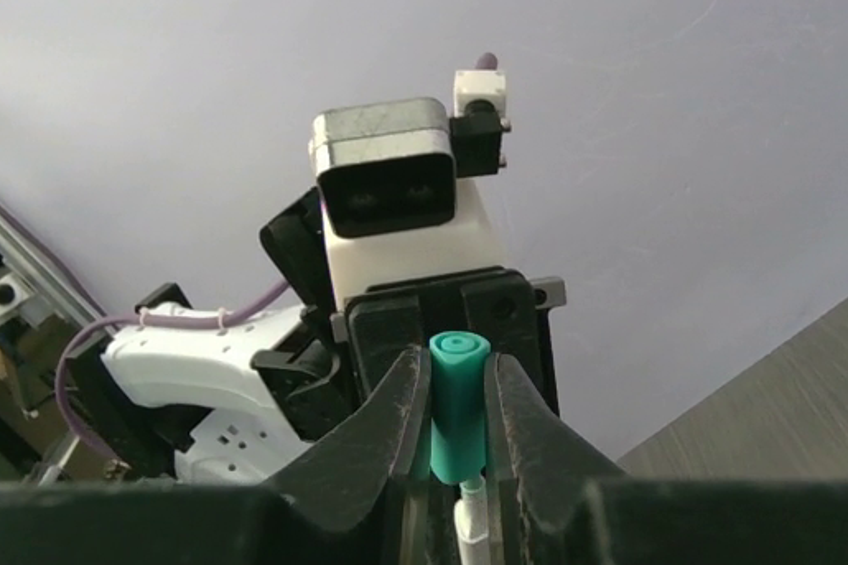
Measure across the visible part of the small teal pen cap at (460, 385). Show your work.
Actual span ≈ 3.1 cm
Opposite edges: (460, 331), (460, 481)
Apparent span = 481 - 331 = 150 px
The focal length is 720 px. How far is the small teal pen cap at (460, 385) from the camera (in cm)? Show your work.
Depth = focal length * actual span / apparent span = 720 * 3.1 / 150 = 14.9 cm
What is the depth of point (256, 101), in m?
0.75
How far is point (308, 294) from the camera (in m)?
0.34
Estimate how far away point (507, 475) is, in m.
0.08
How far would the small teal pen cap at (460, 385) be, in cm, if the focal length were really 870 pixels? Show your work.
Depth = focal length * actual span / apparent span = 870 * 3.1 / 150 = 18.0 cm
